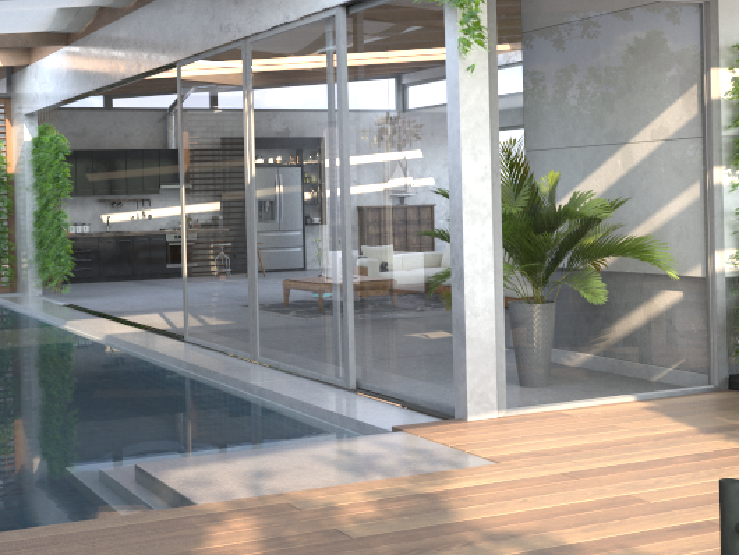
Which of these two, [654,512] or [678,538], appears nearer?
[678,538]

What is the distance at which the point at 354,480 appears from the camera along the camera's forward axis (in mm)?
5981

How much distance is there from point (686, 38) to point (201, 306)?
5.39m

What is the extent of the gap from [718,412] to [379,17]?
11.0 feet

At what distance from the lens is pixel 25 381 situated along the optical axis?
10.1 meters

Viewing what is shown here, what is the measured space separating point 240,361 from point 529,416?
11.9 feet

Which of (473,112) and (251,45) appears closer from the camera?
(473,112)

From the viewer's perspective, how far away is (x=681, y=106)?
8.13m

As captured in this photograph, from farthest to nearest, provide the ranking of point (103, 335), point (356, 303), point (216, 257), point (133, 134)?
1. point (133, 134)
2. point (103, 335)
3. point (216, 257)
4. point (356, 303)

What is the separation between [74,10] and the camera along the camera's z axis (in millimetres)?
14330

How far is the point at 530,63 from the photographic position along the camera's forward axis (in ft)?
24.8

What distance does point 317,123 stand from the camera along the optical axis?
9108 mm

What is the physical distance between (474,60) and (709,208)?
80.8 inches

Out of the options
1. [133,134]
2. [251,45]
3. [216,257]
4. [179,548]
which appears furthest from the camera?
[133,134]

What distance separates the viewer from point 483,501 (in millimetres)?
5505

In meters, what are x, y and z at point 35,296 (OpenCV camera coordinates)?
(-5.04, 0.28, 18.58)

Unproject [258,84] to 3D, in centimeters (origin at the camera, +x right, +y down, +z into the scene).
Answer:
(-91, -159, 1009)

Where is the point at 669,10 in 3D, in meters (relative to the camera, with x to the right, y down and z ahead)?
(1.96, -1.74, 8.04)

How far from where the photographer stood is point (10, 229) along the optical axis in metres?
19.2

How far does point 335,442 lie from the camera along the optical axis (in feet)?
22.6

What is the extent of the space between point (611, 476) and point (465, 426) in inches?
57.3

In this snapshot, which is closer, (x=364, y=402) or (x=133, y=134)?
(x=364, y=402)

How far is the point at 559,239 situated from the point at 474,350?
93 cm
